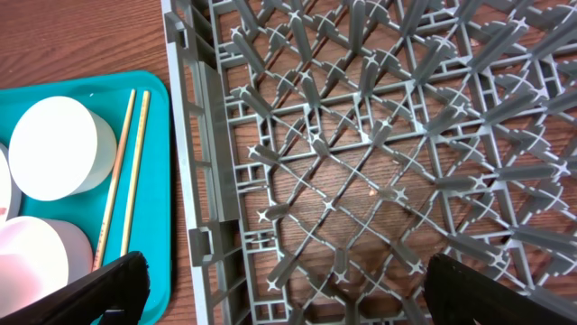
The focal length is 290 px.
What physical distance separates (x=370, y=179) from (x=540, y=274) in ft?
0.553

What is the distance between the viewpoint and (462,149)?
0.278m

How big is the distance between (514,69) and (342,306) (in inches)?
11.42

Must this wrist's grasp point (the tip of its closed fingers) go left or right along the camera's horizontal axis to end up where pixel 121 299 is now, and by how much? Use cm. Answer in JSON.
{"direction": "left", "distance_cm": 4.6}

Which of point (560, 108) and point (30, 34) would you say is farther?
point (30, 34)

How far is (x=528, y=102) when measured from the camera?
8.27 inches

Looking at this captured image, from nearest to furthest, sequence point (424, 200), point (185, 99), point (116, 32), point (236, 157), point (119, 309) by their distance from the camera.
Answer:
point (119, 309) → point (185, 99) → point (424, 200) → point (236, 157) → point (116, 32)

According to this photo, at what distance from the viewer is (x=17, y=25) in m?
0.428

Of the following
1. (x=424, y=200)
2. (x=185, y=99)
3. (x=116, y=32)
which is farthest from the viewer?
(x=116, y=32)

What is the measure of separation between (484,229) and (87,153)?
0.416 m

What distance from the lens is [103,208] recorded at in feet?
1.186

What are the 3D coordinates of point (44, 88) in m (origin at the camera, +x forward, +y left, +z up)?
(0.390, 0.325, 0.097)

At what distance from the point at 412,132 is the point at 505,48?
99mm

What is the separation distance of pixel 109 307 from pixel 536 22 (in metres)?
0.399

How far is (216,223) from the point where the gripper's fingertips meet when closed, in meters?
0.182

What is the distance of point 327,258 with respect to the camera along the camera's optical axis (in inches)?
11.90

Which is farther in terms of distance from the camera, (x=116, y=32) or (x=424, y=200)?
(x=116, y=32)

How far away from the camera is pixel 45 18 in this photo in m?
0.419

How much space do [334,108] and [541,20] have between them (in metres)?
0.214

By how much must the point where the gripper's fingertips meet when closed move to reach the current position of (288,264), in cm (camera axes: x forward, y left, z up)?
(16.8, -0.2, -5.7)

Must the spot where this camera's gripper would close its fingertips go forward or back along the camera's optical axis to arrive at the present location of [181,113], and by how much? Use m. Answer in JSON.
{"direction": "forward", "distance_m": 0.150}

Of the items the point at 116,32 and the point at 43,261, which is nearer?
the point at 43,261

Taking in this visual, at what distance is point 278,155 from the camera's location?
307 mm

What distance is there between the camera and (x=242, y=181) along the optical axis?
0.327 m

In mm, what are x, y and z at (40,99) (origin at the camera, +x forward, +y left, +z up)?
(404, 343, 86)

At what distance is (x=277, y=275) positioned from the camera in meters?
0.239

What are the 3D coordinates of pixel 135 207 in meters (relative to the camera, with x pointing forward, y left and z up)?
(0.354, 0.182, -0.056)
